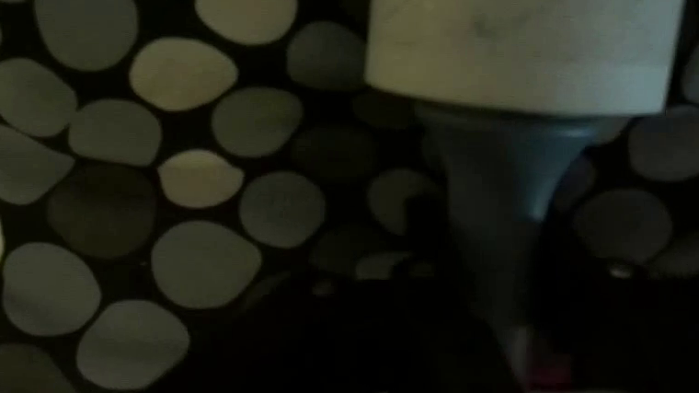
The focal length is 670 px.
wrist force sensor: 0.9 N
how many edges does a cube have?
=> A cube has 12 edges.
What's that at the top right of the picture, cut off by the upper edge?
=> It's a whitish, rounded piece with a flat lower rim, sitting above a narrower grey tapered part.
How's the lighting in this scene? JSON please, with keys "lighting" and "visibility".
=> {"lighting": "dim", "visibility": "poor in the darkest areas, especially along the bottom"}
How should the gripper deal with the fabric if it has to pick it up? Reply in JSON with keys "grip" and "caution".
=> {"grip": "pinch a loose fold", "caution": "lift slowly so it doesn't snag or drag other things along"}
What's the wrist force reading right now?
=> The wrist force sensor reads 0.9 N.
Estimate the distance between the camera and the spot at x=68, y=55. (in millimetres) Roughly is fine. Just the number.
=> 160
